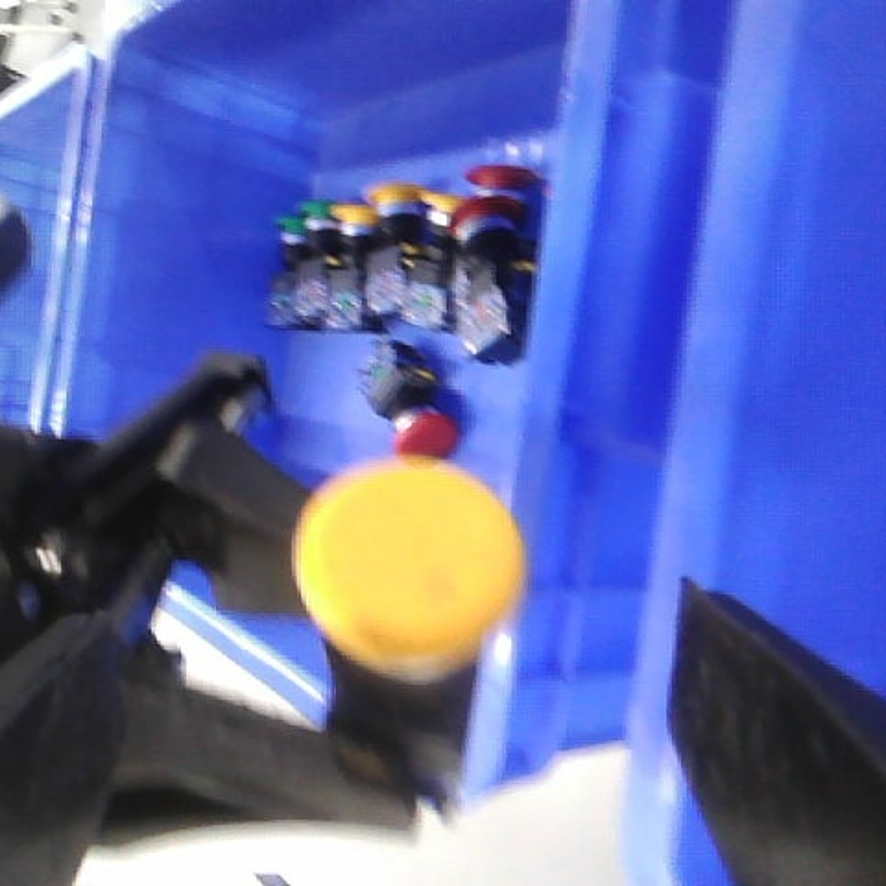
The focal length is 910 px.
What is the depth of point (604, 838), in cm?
37.8
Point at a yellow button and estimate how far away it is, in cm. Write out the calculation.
Pixel: (408, 549)
Endpoints: (316, 495), (492, 629)
Size in pixels = sqrt((492 - 316)^2 + (629 - 495)^2) = 221 px
Physical size: about 3.8 cm
Depth = focal length * physical size / size in pixels = 910 * 3.8 / 221 = 15.6 cm
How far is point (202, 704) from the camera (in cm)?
17.4
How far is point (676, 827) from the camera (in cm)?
20.3
